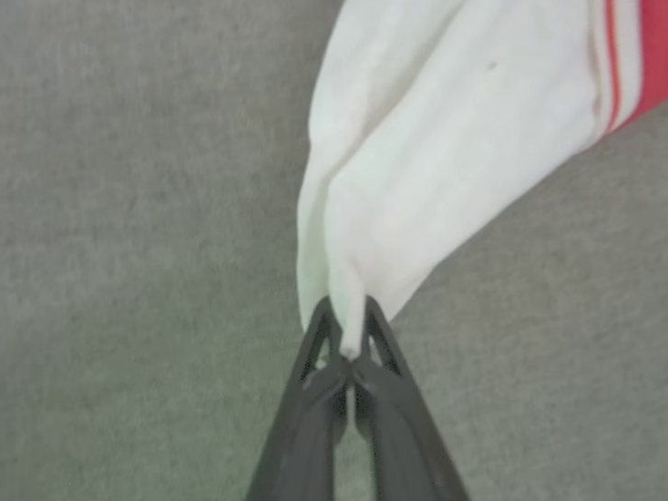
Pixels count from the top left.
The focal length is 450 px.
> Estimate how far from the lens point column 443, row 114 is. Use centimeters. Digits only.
12.6
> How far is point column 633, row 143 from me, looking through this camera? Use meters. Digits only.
0.151
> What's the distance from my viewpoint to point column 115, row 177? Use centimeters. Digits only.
14.5
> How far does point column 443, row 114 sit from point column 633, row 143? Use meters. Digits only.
0.078
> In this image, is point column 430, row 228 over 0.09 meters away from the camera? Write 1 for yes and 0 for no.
1
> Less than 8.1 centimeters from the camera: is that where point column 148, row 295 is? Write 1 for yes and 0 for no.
0
